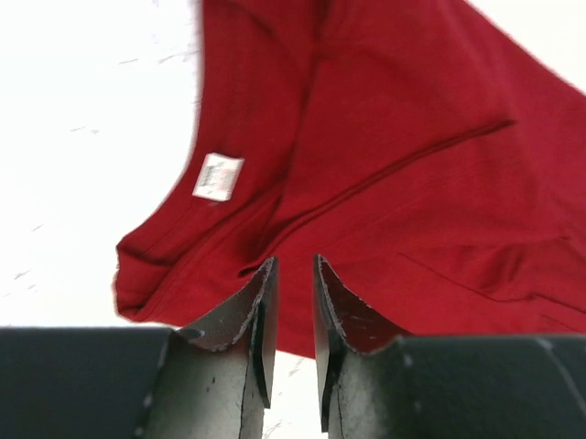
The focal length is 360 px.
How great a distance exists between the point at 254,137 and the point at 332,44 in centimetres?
6.6

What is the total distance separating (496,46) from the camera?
217 millimetres

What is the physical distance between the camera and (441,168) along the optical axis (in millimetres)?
221

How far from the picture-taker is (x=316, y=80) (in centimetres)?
19.8

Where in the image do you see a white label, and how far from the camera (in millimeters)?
[218,176], 197 millimeters

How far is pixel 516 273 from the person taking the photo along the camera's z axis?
10.41 inches

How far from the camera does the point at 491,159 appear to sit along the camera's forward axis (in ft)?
0.736

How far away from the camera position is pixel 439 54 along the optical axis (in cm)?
20.8

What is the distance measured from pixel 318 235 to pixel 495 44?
0.523ft

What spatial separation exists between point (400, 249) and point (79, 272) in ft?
0.650

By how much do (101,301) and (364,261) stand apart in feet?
0.545

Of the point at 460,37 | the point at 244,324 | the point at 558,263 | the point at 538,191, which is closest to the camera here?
the point at 244,324

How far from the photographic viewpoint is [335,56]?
19.7cm

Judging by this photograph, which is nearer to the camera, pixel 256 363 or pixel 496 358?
pixel 496 358

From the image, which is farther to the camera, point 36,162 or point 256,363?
point 36,162

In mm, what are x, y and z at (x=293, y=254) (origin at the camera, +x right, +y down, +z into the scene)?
(-3, 21, 225)

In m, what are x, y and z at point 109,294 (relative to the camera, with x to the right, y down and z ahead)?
(-0.113, 0.044, 0.213)

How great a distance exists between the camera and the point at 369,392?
0.174 ft

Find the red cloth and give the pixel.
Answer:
[394, 137]
